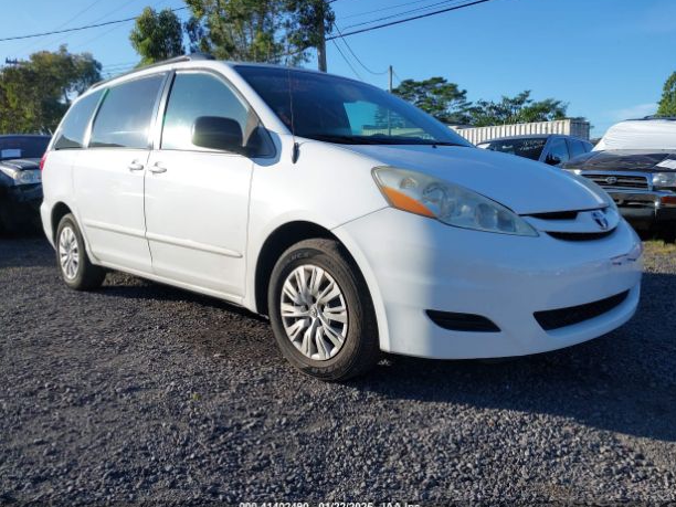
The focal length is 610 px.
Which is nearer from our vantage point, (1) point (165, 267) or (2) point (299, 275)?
(2) point (299, 275)

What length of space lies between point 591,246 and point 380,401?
125 cm

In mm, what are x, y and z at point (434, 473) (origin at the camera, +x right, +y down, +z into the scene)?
(356, 809, 2238)

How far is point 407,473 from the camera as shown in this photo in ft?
7.34

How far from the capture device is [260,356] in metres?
3.46

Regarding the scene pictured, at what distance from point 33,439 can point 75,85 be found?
5085 centimetres

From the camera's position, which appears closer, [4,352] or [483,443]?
[483,443]

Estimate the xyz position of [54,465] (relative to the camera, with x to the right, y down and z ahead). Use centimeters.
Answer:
(-107, 80, 229)

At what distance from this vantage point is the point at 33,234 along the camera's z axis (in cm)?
937

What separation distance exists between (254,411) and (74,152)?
3169mm

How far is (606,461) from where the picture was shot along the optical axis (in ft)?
7.64

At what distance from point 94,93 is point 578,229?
13.4ft

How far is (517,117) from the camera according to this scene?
144 feet

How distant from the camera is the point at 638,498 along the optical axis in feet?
6.85

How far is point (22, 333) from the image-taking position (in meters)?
4.00

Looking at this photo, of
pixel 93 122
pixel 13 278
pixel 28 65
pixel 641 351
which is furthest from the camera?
pixel 28 65

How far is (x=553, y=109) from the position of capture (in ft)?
145

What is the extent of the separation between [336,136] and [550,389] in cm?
175

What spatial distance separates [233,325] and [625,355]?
94.6 inches

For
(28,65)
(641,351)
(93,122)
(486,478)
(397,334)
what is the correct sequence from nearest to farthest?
(486,478), (397,334), (641,351), (93,122), (28,65)

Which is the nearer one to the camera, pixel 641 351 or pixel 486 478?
pixel 486 478

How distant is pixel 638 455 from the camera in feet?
7.77

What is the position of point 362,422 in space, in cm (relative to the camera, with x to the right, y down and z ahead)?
(11, 73, 264)
